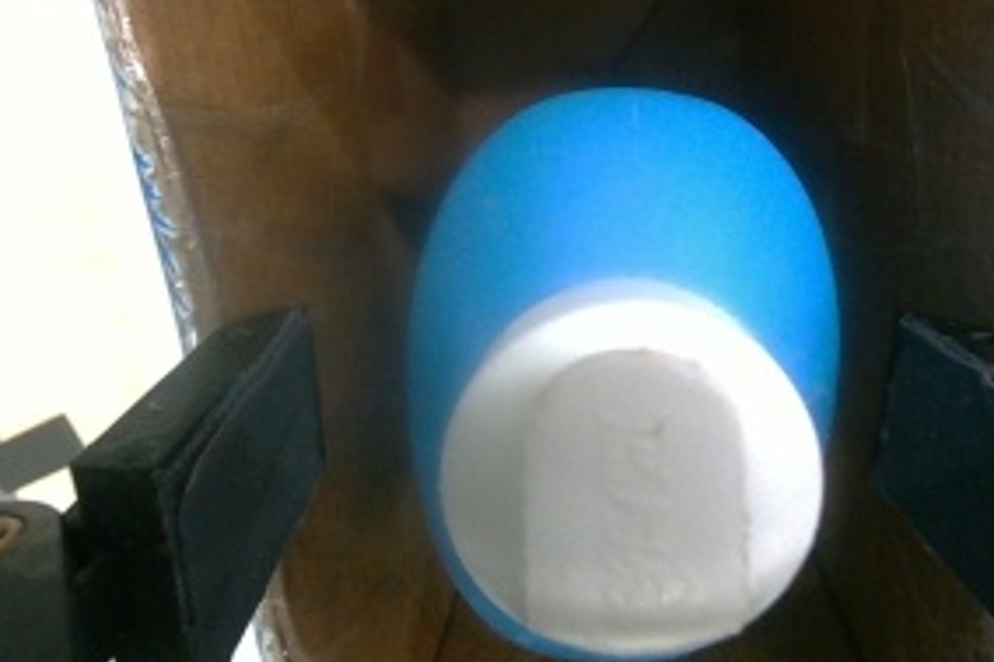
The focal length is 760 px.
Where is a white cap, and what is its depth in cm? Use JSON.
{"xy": [631, 460], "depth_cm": 5.7}
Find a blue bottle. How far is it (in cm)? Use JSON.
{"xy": [628, 341], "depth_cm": 5.6}
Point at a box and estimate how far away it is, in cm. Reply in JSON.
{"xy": [348, 12], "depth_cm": 14.8}
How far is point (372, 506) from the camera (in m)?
0.139
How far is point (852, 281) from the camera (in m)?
0.138
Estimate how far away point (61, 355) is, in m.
0.299
